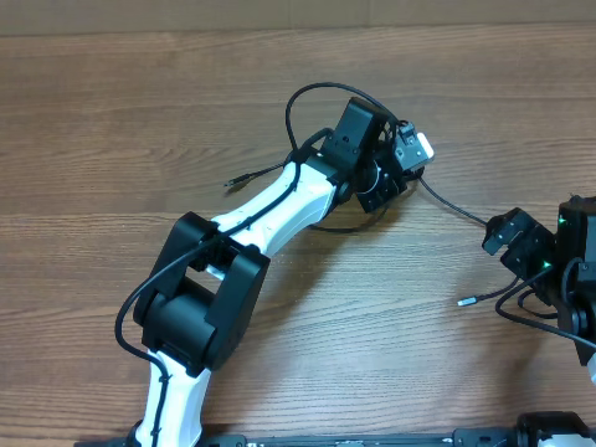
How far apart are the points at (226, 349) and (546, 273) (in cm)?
37.6
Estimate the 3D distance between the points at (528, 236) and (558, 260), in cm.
5.1
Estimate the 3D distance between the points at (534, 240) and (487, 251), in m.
0.059
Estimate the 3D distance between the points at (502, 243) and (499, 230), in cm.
1.8
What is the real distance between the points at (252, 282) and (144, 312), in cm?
11.1
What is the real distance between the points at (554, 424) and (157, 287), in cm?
50.0
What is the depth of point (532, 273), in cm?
67.7
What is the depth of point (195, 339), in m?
0.507
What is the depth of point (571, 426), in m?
0.679
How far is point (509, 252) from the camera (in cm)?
69.2
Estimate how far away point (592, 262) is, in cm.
56.7
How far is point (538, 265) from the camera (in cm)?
66.7
